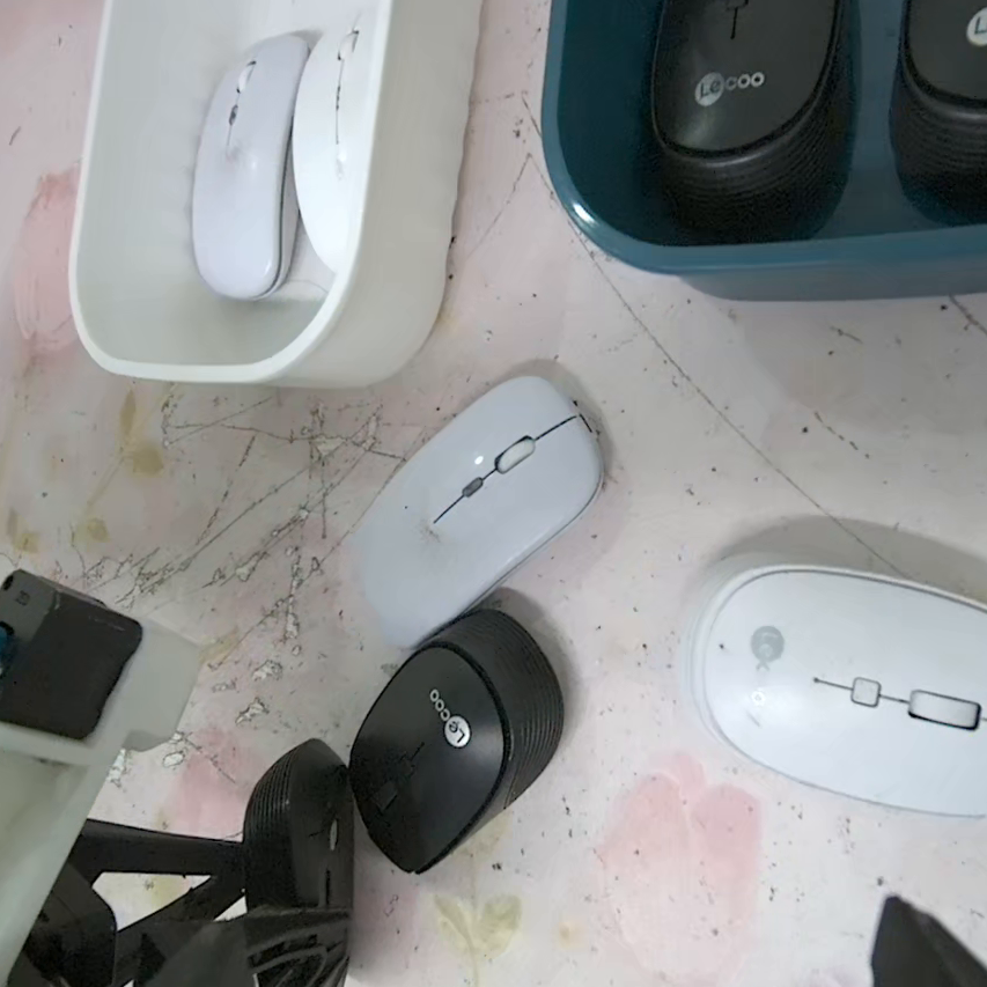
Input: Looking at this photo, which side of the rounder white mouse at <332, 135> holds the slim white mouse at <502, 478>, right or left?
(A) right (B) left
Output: A
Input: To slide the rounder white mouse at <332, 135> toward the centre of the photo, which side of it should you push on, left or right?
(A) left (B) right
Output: A
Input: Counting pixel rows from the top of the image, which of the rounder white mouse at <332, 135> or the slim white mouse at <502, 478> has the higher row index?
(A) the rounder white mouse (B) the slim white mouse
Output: B
